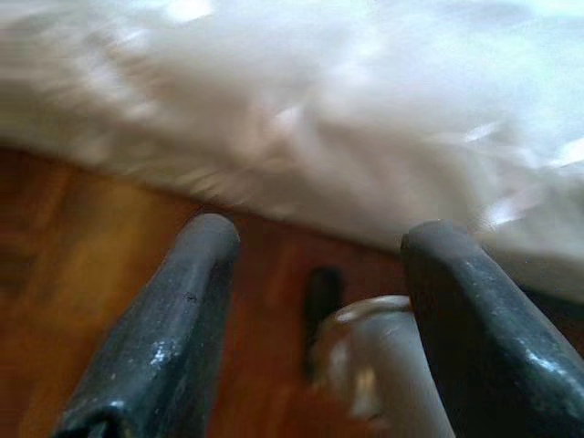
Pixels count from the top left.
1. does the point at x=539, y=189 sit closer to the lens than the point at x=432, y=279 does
No.
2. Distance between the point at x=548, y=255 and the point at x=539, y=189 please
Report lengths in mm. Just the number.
54
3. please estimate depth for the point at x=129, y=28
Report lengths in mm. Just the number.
261
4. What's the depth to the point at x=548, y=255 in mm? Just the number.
273
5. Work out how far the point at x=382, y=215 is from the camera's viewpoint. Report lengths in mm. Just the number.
279
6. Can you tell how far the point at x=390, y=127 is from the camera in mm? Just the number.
258
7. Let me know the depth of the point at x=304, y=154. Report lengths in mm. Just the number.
268
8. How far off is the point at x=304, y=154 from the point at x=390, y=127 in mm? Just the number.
64
